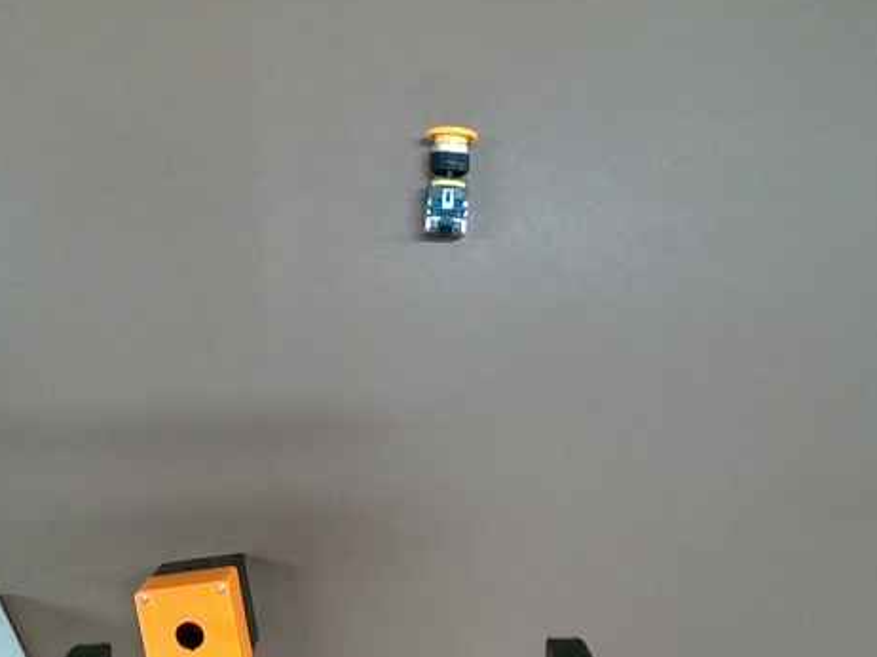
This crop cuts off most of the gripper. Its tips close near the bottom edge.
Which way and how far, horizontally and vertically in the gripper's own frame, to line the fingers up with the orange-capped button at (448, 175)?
Right 0.066 metres, up 0.170 metres
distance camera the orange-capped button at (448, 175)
0.538 metres
